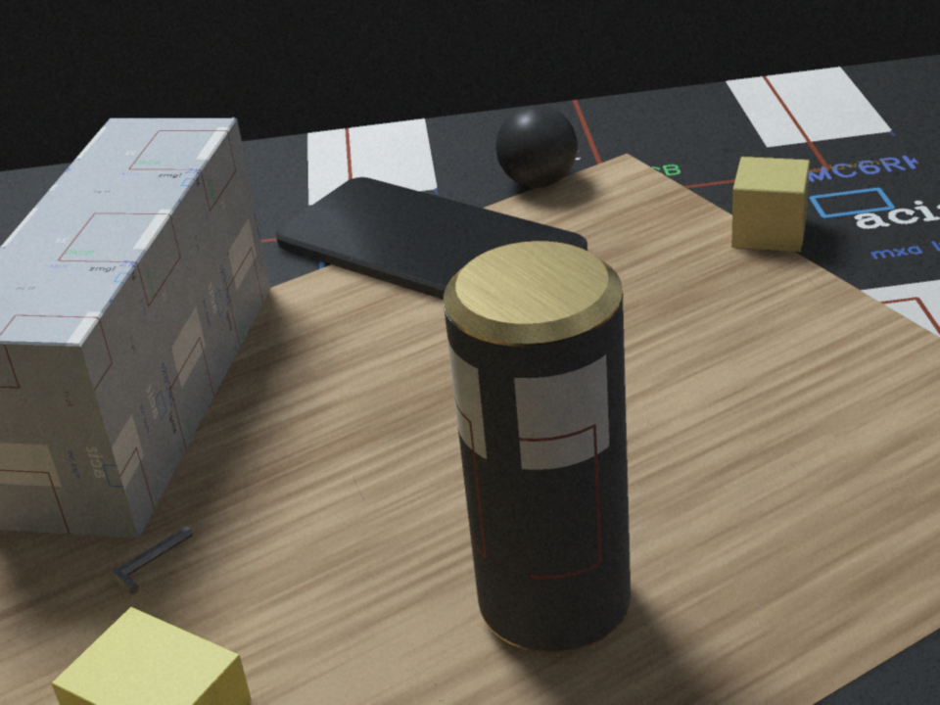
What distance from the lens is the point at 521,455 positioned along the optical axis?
0.41 metres

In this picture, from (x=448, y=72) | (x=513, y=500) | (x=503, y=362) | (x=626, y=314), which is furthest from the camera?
(x=448, y=72)

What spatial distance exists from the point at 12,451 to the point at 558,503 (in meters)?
0.22

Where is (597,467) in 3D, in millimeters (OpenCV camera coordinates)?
(39, 35, 420)

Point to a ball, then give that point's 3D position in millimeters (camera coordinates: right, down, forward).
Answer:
(537,146), at (34, -105, 701)

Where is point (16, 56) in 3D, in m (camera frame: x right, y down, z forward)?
(-0.313, -0.205, 0.954)

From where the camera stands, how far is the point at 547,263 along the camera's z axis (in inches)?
16.27

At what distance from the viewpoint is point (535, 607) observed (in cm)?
44.8

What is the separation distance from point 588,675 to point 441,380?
178 millimetres

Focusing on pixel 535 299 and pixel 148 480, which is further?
pixel 148 480

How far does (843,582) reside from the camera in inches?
18.90

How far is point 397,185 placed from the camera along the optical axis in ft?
2.39

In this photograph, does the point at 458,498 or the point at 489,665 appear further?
the point at 458,498

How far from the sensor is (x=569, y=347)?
39.0 centimetres

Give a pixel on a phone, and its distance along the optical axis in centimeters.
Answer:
(405,233), 68.7 centimeters

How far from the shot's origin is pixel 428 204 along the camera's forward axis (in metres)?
0.71

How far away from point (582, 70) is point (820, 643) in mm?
624

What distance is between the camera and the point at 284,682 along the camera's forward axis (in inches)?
18.28

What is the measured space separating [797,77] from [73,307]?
0.48 metres
